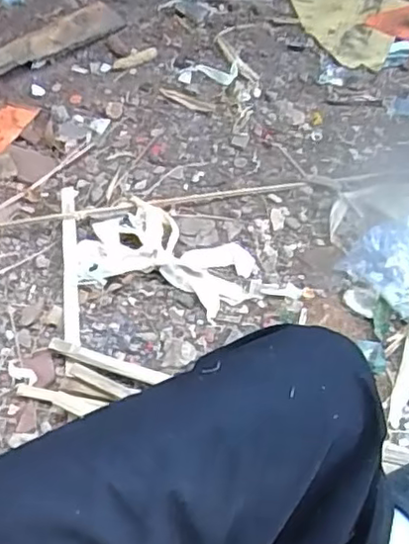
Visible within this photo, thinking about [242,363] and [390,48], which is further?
[390,48]

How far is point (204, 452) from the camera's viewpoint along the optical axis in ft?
1.220

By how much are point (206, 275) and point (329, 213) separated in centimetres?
28.9

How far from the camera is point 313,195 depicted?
4.135ft

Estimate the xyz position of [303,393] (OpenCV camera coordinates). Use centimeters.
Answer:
(6.2, 7.6, 39.0)

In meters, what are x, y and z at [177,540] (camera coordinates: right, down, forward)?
(-0.017, 0.165, 0.375)

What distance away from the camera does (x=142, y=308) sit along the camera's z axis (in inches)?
42.86

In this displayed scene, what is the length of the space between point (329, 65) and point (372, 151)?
0.293 meters

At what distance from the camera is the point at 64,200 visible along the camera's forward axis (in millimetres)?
1290

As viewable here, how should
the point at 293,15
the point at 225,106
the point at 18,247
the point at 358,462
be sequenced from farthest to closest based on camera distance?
the point at 293,15
the point at 225,106
the point at 18,247
the point at 358,462

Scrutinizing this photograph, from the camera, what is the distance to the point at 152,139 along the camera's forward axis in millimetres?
1412

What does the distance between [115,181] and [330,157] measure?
1.483 ft

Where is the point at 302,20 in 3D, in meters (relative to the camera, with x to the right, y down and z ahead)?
(0.250, -0.643, 1.682)

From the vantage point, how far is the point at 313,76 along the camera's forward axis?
1.526 meters

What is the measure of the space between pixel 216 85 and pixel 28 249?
62.6cm

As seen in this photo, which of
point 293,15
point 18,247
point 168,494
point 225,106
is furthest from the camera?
point 293,15

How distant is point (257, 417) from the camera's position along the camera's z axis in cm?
38.0

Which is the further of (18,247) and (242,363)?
(18,247)

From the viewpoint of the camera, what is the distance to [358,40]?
5.210 feet

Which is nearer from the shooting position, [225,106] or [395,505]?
[395,505]

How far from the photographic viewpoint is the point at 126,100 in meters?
1.483

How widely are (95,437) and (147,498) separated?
5.4 cm

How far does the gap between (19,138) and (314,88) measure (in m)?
0.680
